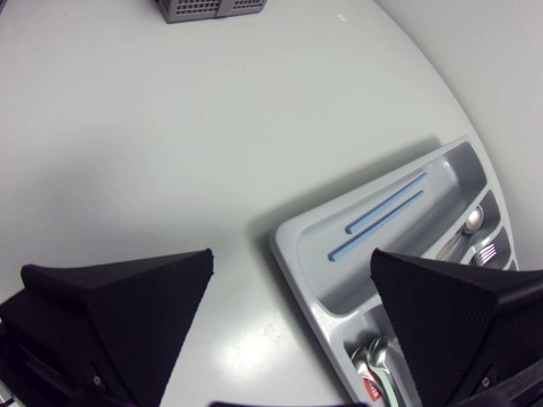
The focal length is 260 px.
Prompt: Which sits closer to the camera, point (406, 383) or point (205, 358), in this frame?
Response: That would be point (205, 358).

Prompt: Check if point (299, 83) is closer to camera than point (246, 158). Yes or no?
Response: No

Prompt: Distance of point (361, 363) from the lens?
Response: The depth is 18.5 centimetres.

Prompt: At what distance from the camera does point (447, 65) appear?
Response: It's 47.3 centimetres away.

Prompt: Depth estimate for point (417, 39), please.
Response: It's about 50.0 centimetres away.

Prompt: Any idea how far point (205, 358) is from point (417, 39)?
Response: About 78.2 centimetres apart.

